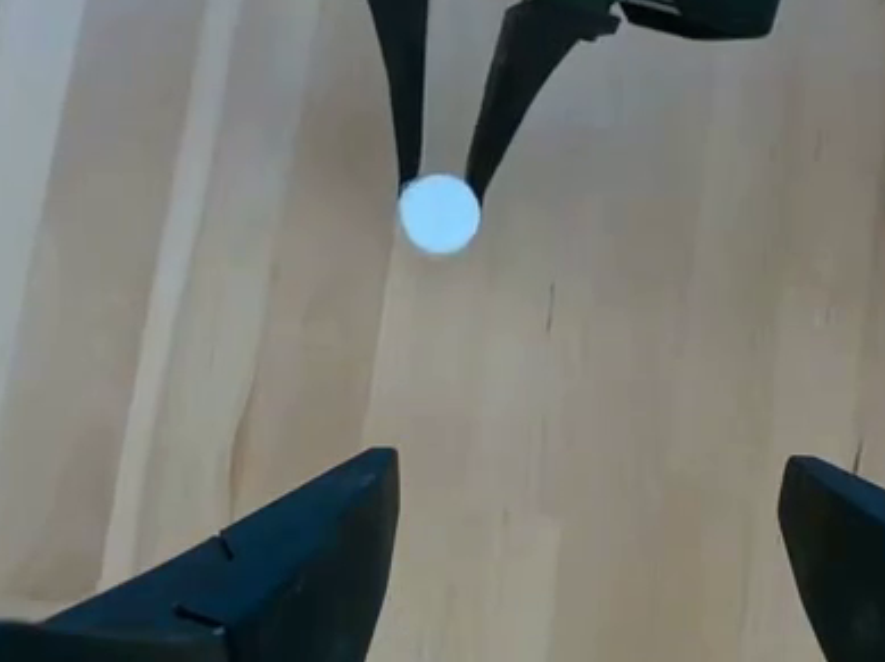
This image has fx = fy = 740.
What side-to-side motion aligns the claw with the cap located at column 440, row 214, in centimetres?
4.0 cm to the left
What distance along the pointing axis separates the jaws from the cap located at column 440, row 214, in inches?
6.2 in
